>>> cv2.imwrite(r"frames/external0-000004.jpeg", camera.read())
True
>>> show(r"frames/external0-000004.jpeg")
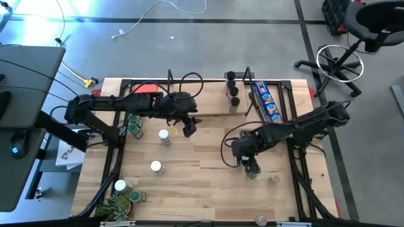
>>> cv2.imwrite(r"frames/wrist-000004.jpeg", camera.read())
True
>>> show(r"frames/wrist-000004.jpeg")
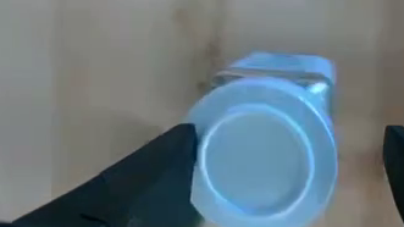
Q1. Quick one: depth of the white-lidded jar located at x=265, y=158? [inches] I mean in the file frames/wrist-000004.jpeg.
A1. 4.0

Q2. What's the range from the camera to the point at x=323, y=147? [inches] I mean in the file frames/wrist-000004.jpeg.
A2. 3.9

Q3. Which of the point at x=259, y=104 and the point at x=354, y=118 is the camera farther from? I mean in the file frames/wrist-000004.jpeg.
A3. point at x=354, y=118

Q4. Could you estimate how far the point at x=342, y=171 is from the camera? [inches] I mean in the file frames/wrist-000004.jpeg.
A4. 8.2

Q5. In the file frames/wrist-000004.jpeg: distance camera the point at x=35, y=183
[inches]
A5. 9.6

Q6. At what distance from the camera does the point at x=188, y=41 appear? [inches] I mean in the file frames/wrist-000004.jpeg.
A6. 8.1

